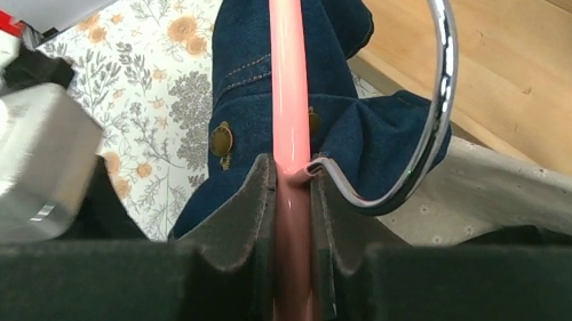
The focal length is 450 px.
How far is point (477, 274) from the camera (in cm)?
3.3
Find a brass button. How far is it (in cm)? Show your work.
Position in the image: (221, 139)
Edges: (221, 123), (221, 157)
Apparent span = 157 - 123 = 34 px
Physical span ≈ 1.8 cm
Depth = focal length × physical span / apparent span = 450 × 1.8 / 34 = 23.8 cm
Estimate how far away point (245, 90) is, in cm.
24.2
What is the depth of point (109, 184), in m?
0.202
